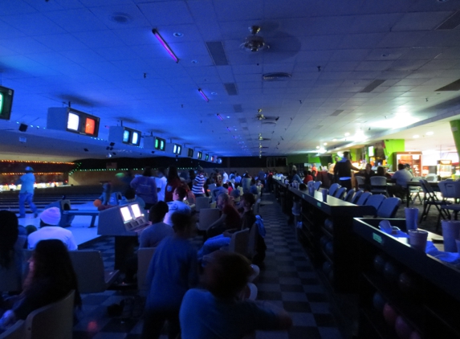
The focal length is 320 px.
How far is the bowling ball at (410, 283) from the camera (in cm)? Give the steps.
Opposite edges: (398, 277), (420, 294)
Actual size ≈ 14.0 cm
Size in pixels = √((420 − 398)² + (294 − 277)²) = 28 px
Distance from the camera = focal length × actual size ÷ size in pixels = 320 × 14.0 ÷ 28 = 160.0 cm
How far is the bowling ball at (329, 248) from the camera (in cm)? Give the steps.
Opposite edges: (329, 240), (329, 256)
Actual size ≈ 16.5 cm
Size in pixels = 256 − 240 = 16 px
Distance from the camera = focal length × actual size ÷ size in pixels = 320 × 16.5 ÷ 16 = 330.0 cm
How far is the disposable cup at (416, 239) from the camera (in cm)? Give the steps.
Opposite edges: (422, 230), (422, 252)
Actual size ≈ 9.8 cm
Size in pixels = 252 − 230 = 22 px
Distance from the camera = focal length × actual size ÷ size in pixels = 320 × 9.8 ÷ 22 = 142.5 cm
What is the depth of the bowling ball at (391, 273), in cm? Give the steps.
Opposite edges: (391, 262), (391, 283)
Actual size ≈ 12.3 cm
Size in pixels = 283 − 262 = 21 px
Distance from the camera = focal length × actual size ÷ size in pixels = 320 × 12.3 ÷ 21 = 187.4 cm
